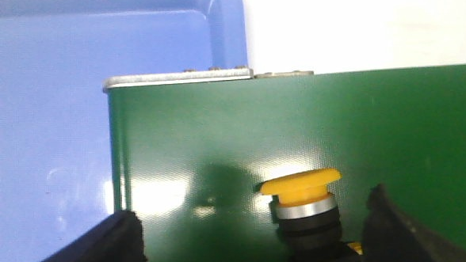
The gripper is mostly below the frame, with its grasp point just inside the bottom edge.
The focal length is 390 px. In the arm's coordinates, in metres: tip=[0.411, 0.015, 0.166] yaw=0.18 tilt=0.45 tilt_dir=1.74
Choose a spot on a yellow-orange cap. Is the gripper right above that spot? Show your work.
Yellow-orange cap: pixel (305, 187)
Where the gripper would land: (247, 226)
Error right in the picture ≈ 0.026 m
Error up in the picture ≈ 0.021 m
Picture right, in the arm's axes = (cos(yaw), sin(yaw)) = (cos(0.18), sin(0.18)) = (0.984, 0.179)
Picture up, in the arm's axes = (-sin(yaw), cos(yaw)) = (-0.179, 0.984)
Move = error right * picture right + error up * picture up = 0.026 * (0.984, 0.179) + 0.021 * (-0.179, 0.984) = (0.022, 0.025) m
Goal = tip + move = (0.411, 0.015) + (0.022, 0.025) = (0.433, 0.040) m
Length of the move = sqrt(0.022^2 + 0.025^2) = 0.033 m
Lined up (within 0.02 m)? 0.033 >= 0.02, so no
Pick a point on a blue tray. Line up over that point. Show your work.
Blue tray: pixel (76, 29)
Where the gripper would land: (247, 226)
Error right in the picture ≈ -0.119 m
Error up in the picture ≈ 0.121 m
Picture right, in the arm's axes = (cos(yaw), sin(yaw)) = (cos(0.18), sin(0.18)) = (0.984, 0.179)
Picture up, in the arm's axes = (-sin(yaw), cos(yaw)) = (-0.179, 0.984)
Move = error right * picture right + error up * picture up = -0.119 * (0.984, 0.179) + 0.121 * (-0.179, 0.984) = (-0.139, 0.098) m
Goal = tip + move = (0.411, 0.015) + (-0.139, 0.098) = (0.272, 0.113) m
Length of the move = sqrt((-0.139)^2 + 0.098^2) = 0.170 m
Already lined up (within 0.02 m)? 0.170 >= 0.02, so no
